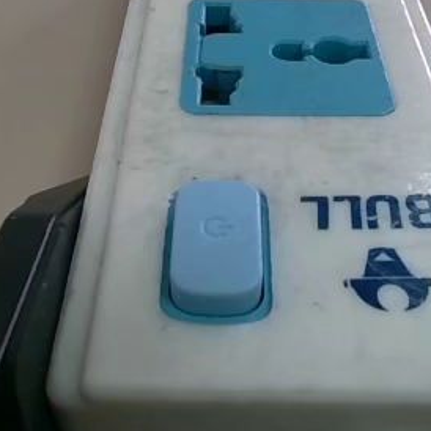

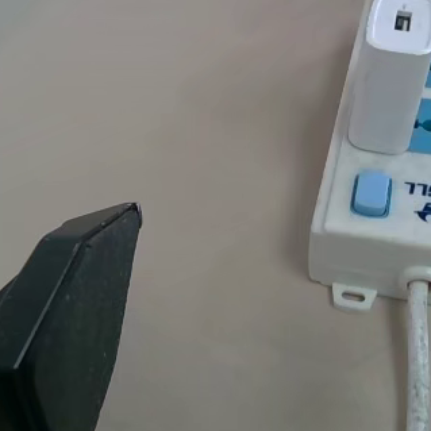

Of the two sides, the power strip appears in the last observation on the right.
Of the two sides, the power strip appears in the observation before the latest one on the right.
